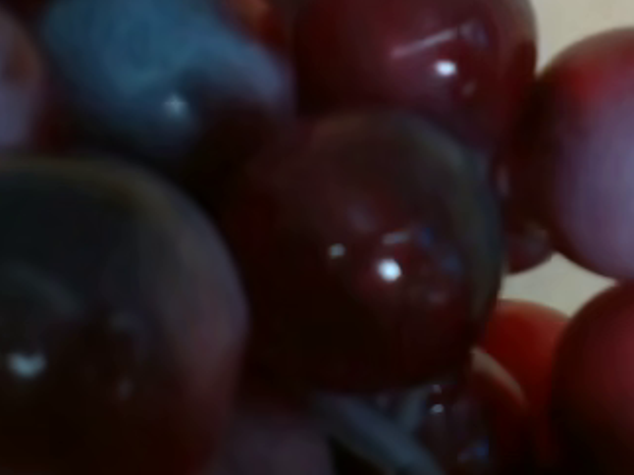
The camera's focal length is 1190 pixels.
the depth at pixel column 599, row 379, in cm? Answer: Depth: 9.1 cm.
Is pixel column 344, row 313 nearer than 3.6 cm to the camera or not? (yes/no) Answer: no
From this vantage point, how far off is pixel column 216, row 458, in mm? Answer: It's roughly 79 mm from the lens.
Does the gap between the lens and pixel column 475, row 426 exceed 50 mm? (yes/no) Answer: yes
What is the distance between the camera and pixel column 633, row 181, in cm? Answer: Close to 8.8 cm.
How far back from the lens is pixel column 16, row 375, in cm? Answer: Depth: 6.5 cm.
